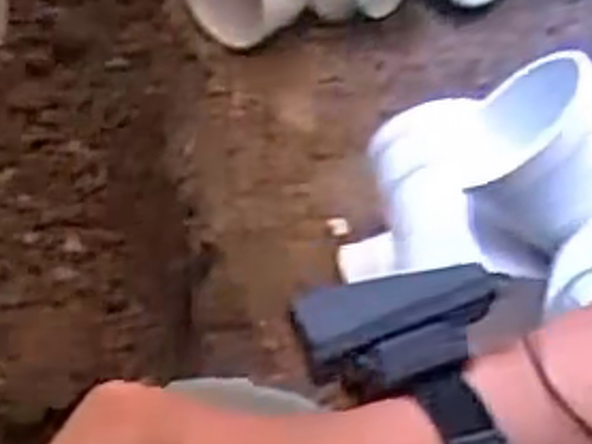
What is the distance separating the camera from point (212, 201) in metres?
1.035

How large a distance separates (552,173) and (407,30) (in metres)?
0.452

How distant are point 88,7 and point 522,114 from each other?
2.981ft

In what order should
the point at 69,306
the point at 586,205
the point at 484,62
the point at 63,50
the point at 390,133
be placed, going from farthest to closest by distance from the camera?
1. the point at 63,50
2. the point at 69,306
3. the point at 484,62
4. the point at 390,133
5. the point at 586,205

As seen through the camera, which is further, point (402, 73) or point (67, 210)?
point (67, 210)

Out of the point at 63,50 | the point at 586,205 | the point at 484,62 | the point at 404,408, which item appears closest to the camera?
the point at 404,408

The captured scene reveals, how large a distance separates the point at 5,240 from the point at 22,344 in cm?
17.6

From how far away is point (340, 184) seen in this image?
3.407 ft

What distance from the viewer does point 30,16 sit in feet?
5.549

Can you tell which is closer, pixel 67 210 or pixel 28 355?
pixel 28 355

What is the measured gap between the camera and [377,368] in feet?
1.379

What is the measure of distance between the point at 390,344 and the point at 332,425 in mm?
36

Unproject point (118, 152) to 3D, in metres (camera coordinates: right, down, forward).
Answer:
(-0.206, -0.081, 1.414)

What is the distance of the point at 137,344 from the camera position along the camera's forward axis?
1271 millimetres

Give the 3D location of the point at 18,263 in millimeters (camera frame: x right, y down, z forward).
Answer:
(-308, 46, 1351)

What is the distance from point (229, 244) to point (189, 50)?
316 mm

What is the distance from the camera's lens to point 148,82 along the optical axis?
1.390 m

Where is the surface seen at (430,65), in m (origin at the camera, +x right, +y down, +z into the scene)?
(0.129, -0.151, 1.169)

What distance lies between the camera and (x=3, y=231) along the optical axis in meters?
1.396

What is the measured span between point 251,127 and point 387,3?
207 mm

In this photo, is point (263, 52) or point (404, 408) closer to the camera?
point (404, 408)

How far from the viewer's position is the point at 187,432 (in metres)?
0.387

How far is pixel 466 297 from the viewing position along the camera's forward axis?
1.388ft
